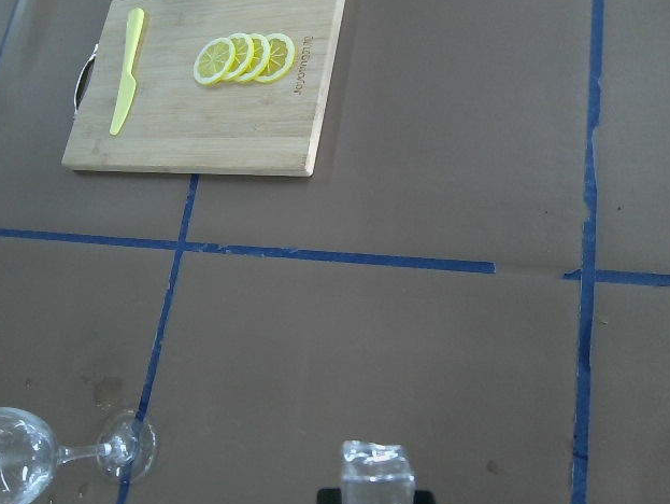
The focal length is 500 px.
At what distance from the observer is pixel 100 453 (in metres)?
0.49

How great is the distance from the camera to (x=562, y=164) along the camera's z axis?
16.94 inches

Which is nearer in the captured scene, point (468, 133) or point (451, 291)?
point (451, 291)

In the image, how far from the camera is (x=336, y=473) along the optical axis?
16.63 inches

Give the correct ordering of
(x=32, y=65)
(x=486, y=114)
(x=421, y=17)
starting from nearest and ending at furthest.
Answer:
(x=486, y=114) → (x=421, y=17) → (x=32, y=65)

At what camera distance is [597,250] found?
40.4cm

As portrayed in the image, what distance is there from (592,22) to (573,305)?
0.868 ft

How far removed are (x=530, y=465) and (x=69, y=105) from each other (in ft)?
2.22

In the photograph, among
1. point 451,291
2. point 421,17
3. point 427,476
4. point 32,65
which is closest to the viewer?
point 427,476

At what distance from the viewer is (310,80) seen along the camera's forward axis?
0.52 metres

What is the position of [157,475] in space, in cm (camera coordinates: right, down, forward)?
(-16.9, 21.3, 47.4)

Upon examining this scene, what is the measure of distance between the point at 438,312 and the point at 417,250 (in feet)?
0.20

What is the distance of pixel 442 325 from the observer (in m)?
0.43

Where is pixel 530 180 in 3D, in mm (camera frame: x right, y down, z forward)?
(171, -63, 435)

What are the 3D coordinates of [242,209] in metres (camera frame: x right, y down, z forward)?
(-0.098, -0.045, 0.524)

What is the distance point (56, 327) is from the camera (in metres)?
0.56

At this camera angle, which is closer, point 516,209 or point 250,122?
point 516,209

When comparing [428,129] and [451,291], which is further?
[428,129]

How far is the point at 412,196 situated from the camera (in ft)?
1.53

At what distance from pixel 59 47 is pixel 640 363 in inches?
31.05

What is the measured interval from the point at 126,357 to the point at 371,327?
0.27 meters

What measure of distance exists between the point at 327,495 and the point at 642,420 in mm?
313

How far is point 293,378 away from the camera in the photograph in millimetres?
457
